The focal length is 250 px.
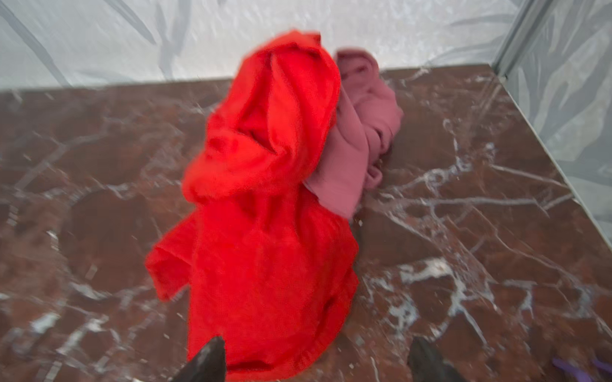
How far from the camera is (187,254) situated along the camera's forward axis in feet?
0.822

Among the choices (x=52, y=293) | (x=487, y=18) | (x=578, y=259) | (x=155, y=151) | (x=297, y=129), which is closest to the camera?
(x=297, y=129)

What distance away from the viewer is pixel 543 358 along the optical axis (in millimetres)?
195

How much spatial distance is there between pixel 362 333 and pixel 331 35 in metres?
0.426

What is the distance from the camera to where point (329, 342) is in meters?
0.210

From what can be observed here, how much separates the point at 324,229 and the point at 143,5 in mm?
443

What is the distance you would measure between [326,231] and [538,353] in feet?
0.661

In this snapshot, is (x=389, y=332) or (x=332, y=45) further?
(x=332, y=45)

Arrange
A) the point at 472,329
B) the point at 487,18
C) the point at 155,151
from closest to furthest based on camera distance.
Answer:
the point at 472,329, the point at 155,151, the point at 487,18

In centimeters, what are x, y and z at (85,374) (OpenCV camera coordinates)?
(-19.1, 15.0, 21.5)

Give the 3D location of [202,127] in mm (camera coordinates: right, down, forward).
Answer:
(-154, -88, 386)

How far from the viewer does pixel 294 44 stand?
222 mm

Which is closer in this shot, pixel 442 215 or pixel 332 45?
pixel 442 215

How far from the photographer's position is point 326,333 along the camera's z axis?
0.691 feet

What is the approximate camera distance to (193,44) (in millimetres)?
451

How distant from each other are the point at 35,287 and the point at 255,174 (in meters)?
0.290

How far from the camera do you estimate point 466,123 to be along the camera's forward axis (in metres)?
0.351

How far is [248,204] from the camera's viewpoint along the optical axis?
0.214 meters

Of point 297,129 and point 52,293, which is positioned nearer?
point 297,129

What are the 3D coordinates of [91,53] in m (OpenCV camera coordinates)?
(-0.375, -0.225, 0.466)

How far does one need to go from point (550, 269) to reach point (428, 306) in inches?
5.06

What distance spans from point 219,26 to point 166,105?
14.9 centimetres

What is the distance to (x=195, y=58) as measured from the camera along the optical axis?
0.470 m
